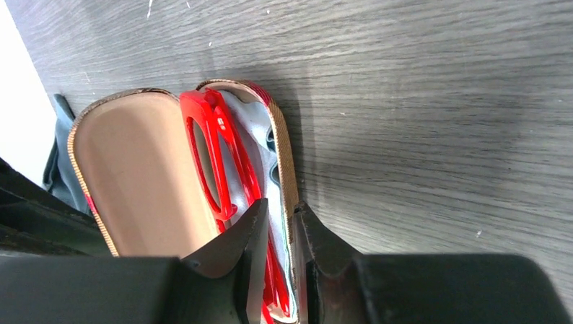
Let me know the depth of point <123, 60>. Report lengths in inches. ~10.0 inches
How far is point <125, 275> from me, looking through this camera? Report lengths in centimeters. ~3.3 centimeters
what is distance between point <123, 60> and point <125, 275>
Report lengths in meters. ~0.267 meters
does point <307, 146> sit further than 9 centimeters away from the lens Yes
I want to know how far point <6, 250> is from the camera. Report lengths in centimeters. ~13.7 centimeters
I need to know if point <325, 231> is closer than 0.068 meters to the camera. No
